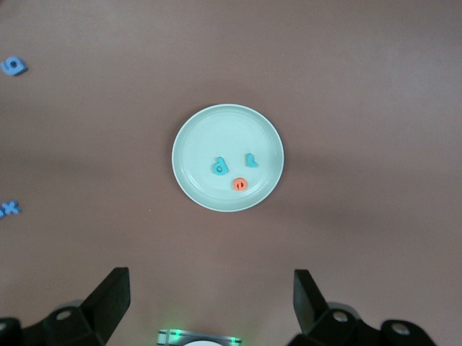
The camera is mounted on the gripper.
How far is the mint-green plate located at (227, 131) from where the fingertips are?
about 36.0 centimetres
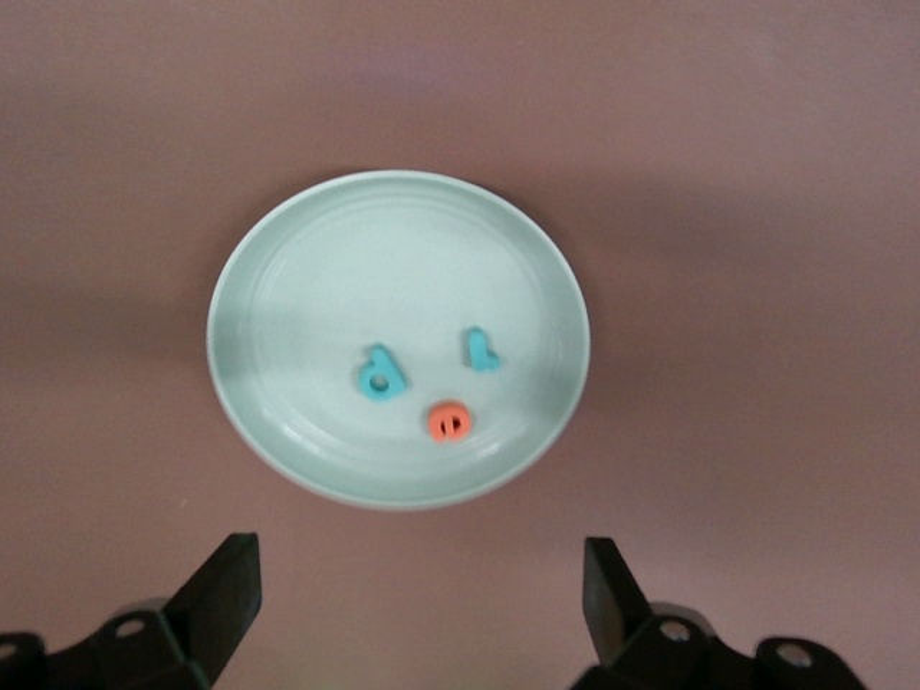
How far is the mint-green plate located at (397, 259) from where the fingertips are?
about 16.6 centimetres
